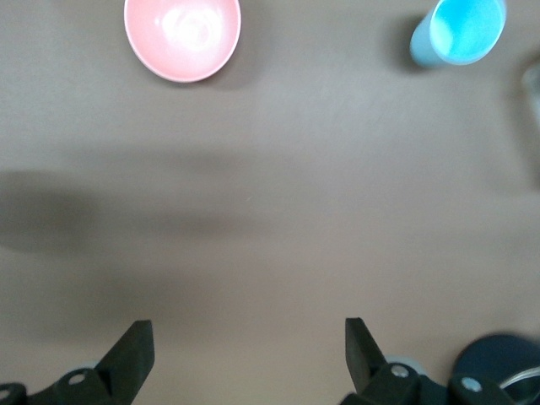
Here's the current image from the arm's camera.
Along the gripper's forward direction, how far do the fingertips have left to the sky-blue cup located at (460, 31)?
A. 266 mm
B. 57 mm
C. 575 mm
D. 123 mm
A
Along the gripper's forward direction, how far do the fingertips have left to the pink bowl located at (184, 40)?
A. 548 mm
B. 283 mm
B
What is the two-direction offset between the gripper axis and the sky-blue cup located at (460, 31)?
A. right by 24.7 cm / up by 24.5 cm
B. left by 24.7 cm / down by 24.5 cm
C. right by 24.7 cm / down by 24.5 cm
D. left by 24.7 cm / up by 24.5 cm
A
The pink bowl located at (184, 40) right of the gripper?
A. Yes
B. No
B
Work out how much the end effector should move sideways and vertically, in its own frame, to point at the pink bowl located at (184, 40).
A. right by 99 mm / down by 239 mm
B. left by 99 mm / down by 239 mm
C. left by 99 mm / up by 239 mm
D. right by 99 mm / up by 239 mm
C
